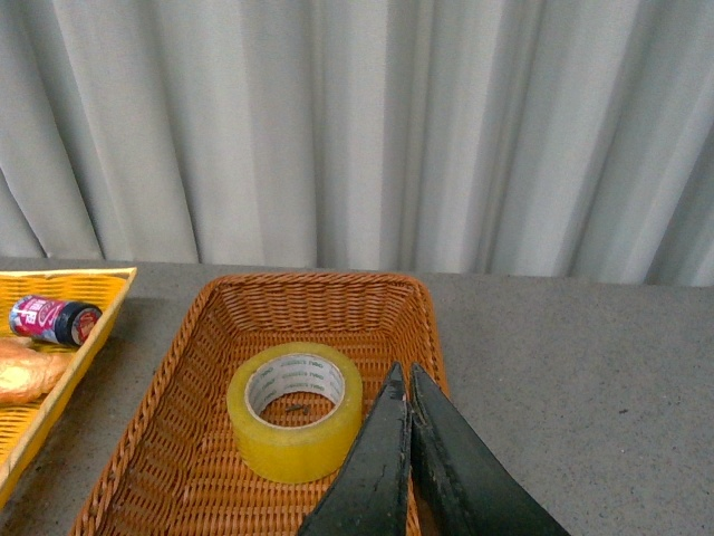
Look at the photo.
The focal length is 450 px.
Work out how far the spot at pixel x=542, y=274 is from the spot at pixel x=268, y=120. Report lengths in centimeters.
42.9 cm
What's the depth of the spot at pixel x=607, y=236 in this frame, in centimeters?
62.5 cm
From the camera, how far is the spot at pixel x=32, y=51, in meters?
0.508 m
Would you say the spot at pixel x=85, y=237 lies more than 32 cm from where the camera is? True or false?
True
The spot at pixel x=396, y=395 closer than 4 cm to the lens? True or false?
False
